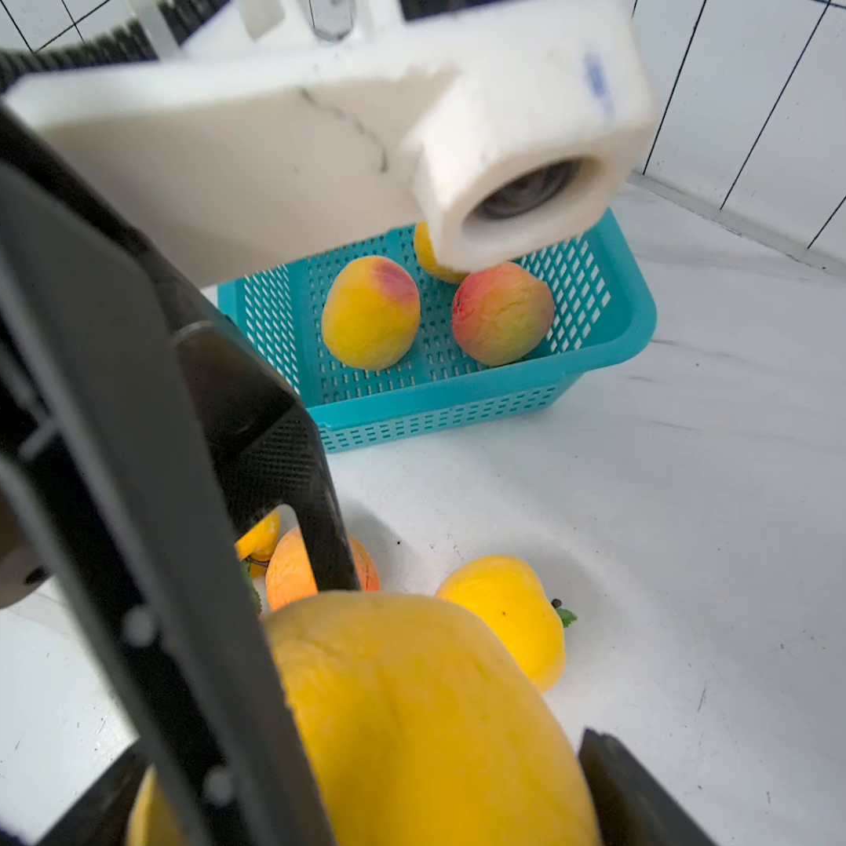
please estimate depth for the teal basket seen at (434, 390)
Roughly 30.6 centimeters

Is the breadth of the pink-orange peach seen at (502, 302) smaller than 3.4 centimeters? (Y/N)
N

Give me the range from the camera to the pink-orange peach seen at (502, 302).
Roughly 36.6 centimeters

